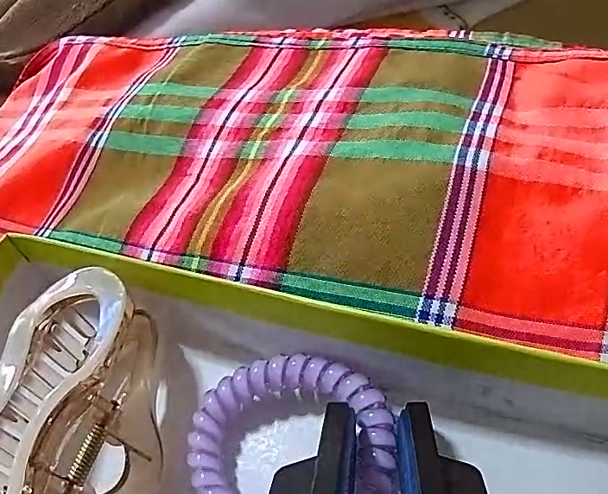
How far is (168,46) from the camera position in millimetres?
257

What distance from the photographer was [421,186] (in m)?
0.157

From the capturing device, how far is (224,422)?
0.431ft

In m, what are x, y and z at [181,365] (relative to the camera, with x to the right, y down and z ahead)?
(-0.036, 0.033, 0.148)

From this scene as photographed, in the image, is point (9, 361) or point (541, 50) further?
point (541, 50)

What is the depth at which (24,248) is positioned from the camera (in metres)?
0.160

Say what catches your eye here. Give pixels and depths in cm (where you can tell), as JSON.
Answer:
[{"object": "red plaid cloth", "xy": [558, 192], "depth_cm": 14.6}, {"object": "purple coil hair tie", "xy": [278, 383]}]

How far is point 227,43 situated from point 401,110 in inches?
4.24

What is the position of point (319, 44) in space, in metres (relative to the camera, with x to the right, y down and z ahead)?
(0.005, -0.091, 0.228)

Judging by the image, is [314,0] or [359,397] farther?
[314,0]

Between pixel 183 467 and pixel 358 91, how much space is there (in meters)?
0.144

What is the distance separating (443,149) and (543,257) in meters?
0.049

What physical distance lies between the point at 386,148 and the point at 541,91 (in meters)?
0.064

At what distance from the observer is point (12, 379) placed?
122 mm

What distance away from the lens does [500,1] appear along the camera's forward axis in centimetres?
45.4

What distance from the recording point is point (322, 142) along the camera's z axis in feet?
0.600

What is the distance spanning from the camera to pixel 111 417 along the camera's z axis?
0.395 ft

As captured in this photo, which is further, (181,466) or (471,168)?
(471,168)
